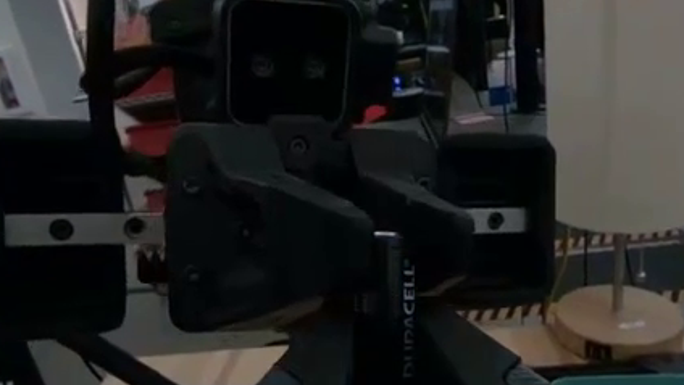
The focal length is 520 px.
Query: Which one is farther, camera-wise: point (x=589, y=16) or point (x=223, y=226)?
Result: Point (x=589, y=16)
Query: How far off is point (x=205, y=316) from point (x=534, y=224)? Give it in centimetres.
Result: Roughly 12.2 cm
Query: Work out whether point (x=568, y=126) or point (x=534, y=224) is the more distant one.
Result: Point (x=568, y=126)
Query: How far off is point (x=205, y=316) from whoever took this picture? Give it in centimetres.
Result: Roughly 13.9 cm
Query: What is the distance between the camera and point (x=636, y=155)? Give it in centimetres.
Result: Roughly 52.0 cm
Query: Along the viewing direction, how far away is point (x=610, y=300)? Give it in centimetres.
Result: Roughly 67.6 cm
